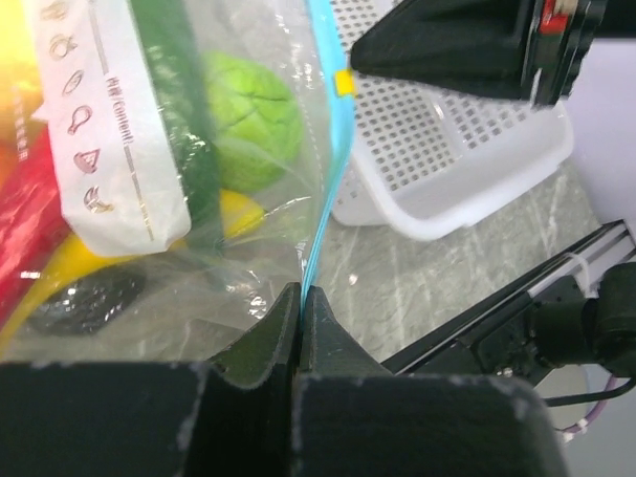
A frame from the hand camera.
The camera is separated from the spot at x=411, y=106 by 43.4 cm.
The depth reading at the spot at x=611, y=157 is 58.0 cm.
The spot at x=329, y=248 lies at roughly 34.4 cm from the camera.
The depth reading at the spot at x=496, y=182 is 31.8 cm.
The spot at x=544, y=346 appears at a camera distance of 40.2 cm.
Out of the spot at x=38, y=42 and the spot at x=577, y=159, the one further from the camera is the spot at x=577, y=159.
